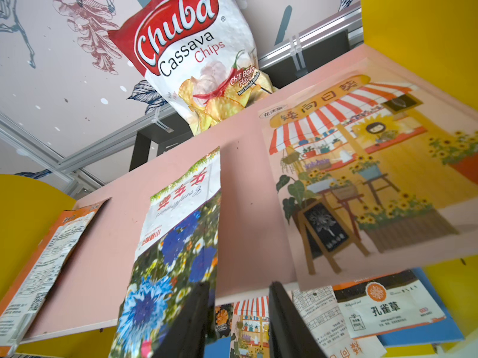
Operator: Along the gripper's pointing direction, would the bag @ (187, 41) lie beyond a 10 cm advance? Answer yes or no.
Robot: yes
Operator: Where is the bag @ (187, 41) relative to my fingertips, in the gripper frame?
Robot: left by 2.5 in / up by 4.7 in / forward by 9.6 in
